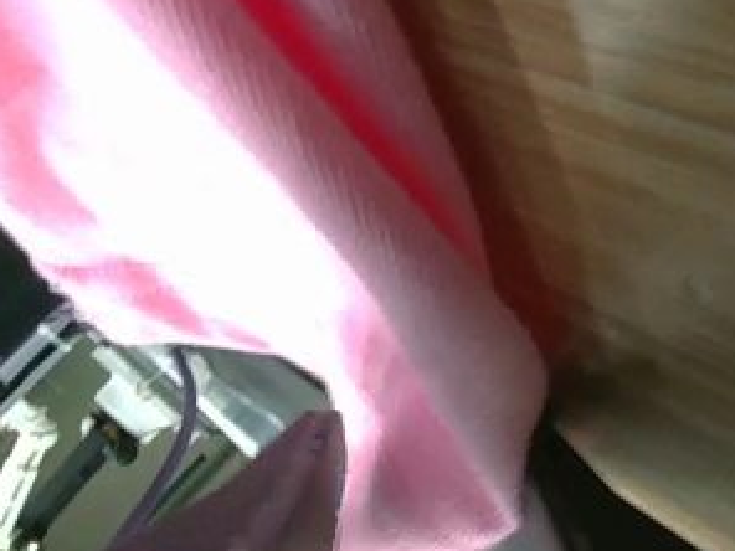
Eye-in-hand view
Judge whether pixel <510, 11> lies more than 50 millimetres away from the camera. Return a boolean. True
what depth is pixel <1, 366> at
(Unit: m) About 0.464 metres
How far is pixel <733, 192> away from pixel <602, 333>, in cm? About 4.1 centimetres
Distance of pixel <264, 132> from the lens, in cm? About 8.8 centimetres
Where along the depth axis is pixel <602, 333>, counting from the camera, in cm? About 10.6 centimetres
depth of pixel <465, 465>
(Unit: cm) About 12.1 centimetres
